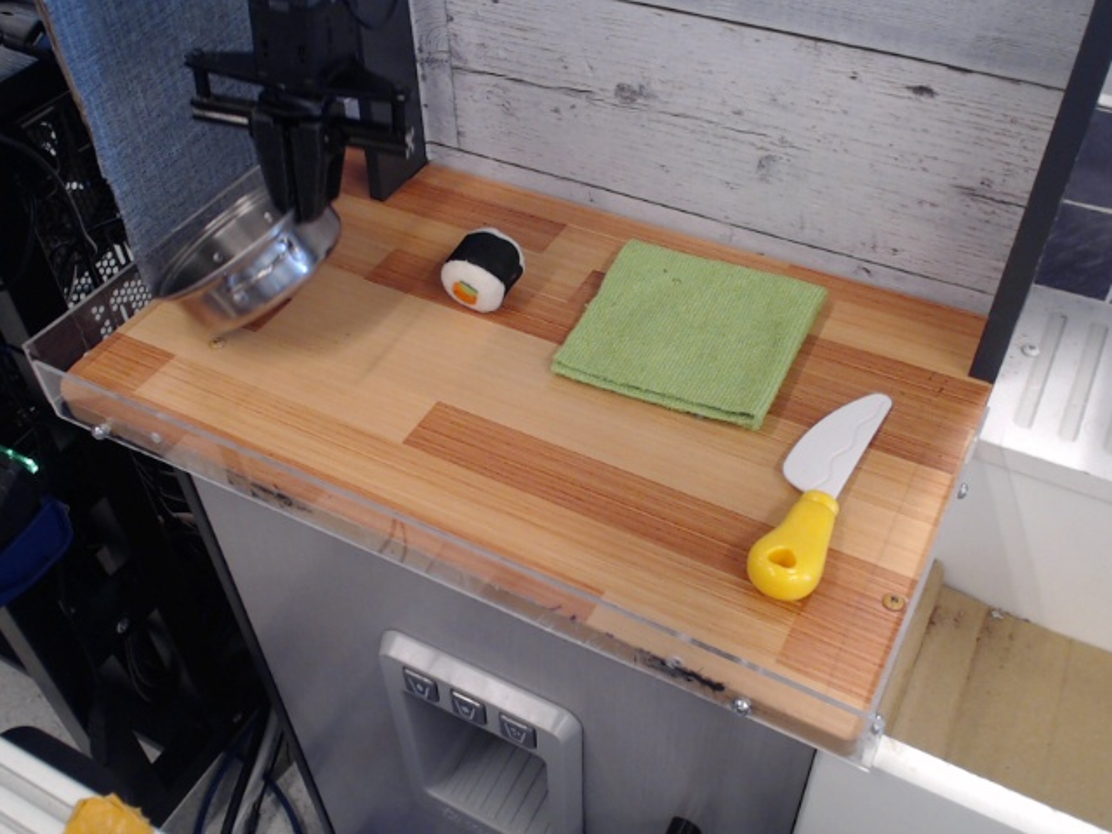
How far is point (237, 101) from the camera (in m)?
0.476
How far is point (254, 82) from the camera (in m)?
0.455
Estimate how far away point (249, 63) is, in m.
0.465
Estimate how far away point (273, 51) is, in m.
0.443
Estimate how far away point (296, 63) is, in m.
0.445
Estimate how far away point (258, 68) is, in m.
0.450
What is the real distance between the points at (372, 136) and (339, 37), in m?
0.045
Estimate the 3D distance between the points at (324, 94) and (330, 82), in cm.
0.8
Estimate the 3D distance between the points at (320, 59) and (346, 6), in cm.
3.4
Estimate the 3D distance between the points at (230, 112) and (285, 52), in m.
0.048
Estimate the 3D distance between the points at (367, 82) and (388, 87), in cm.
1.0
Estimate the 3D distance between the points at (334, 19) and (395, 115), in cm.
4.7
